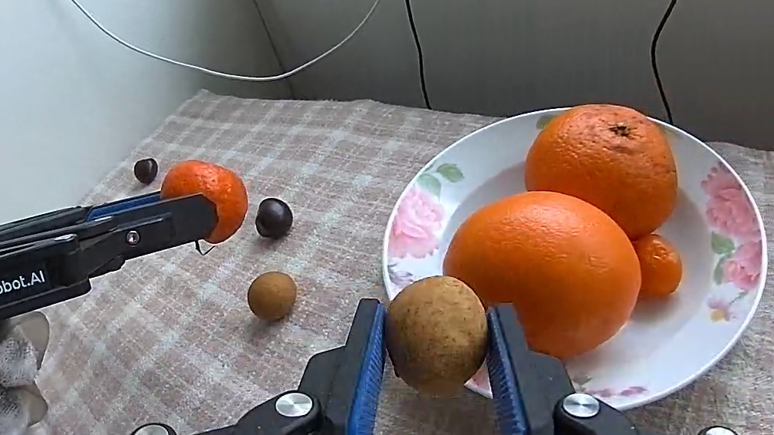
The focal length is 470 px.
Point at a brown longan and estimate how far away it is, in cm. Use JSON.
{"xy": [436, 344], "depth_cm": 10.9}
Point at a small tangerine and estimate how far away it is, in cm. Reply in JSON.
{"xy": [657, 265], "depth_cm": 18.7}
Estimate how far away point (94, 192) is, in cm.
39.9
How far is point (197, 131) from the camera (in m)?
0.434
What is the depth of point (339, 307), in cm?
24.1
